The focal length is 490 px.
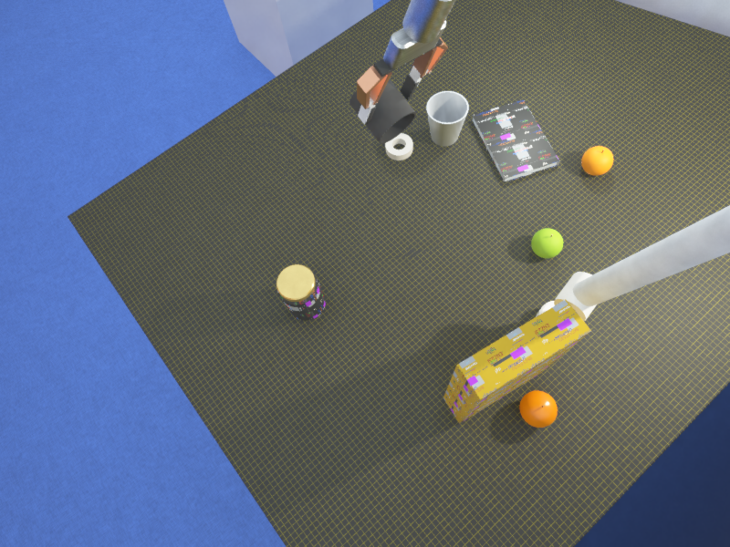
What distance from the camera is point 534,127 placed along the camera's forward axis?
1.136 meters

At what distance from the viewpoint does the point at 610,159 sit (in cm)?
104.8

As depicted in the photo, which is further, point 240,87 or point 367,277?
point 240,87

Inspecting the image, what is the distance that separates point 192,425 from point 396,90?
1425 millimetres

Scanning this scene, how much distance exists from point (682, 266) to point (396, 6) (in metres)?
1.093

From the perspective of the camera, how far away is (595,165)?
1051 millimetres

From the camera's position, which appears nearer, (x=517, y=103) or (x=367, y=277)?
(x=367, y=277)

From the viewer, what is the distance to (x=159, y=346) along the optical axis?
101.8 centimetres

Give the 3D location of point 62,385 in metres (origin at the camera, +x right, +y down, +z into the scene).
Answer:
(-1.124, 0.415, 1.832)

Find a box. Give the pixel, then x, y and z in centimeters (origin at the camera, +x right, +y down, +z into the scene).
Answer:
(513, 360), at (20.1, 11.8, 66.7)

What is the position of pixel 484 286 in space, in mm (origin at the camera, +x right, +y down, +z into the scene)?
(244, 27, 1012)

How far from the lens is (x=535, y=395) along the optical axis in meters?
0.871

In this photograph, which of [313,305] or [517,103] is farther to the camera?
[517,103]

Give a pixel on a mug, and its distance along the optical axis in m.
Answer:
(388, 114), 0.758 m

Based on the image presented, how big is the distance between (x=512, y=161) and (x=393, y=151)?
268mm

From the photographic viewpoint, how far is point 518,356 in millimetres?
669

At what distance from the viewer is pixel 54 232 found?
6.892ft

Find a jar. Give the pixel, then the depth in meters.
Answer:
(300, 292), 0.907 meters

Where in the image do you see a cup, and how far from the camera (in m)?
[446,112], 1.146 m

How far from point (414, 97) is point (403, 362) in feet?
2.180

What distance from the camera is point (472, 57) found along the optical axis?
1.256m
